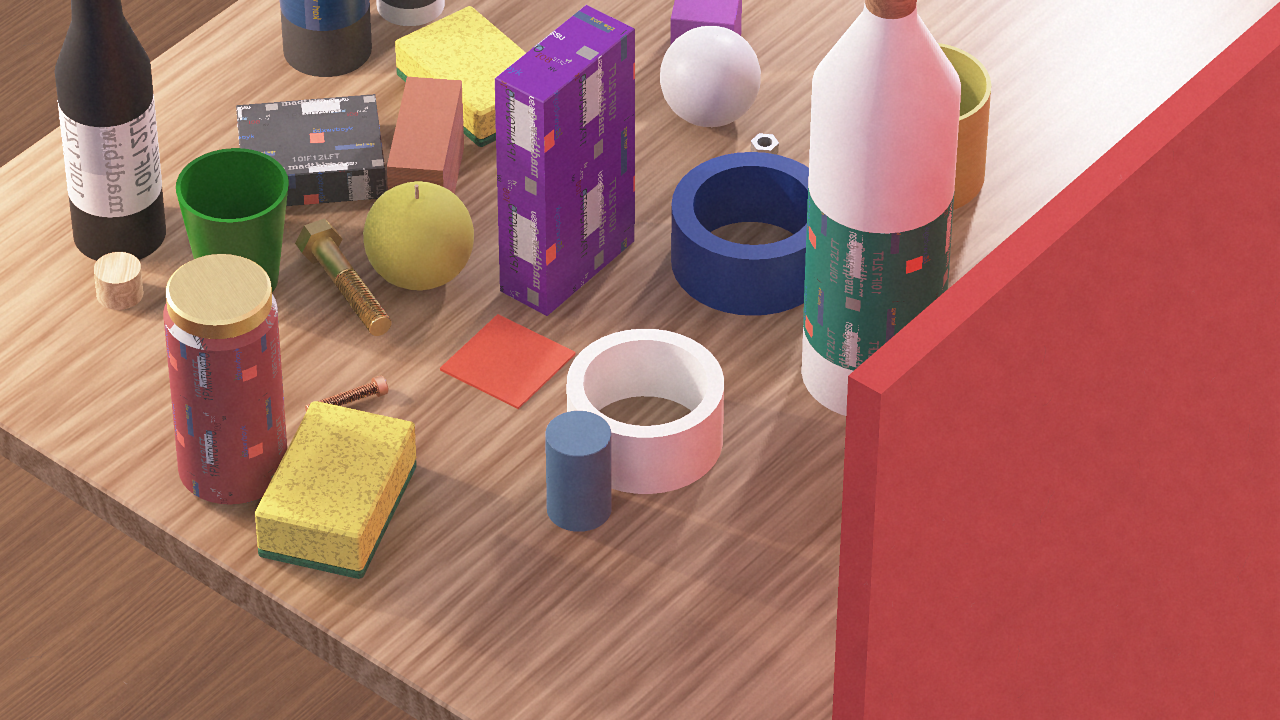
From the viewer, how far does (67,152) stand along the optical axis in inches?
112.34

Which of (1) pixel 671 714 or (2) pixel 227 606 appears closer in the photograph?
(1) pixel 671 714

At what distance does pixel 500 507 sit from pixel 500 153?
22.5cm

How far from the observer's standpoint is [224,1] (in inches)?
178.34

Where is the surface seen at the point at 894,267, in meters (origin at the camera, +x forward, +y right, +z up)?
(2.710, 0.153, 0.055)

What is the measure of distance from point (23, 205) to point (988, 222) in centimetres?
62.7

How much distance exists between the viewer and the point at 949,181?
8.837 ft

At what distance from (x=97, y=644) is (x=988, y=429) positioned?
68.37 inches

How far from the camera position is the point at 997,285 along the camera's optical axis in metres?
2.228

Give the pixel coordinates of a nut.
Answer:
(765, 144)

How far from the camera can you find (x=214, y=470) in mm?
2715

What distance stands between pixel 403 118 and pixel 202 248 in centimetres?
16.9

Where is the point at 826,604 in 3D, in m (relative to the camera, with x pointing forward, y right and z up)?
(2.683, 0.111, -0.145)

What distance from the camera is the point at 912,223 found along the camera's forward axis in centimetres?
268.9

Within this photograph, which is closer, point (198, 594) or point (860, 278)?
point (860, 278)

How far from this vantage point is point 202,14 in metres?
4.515

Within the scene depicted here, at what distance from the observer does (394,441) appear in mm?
2728
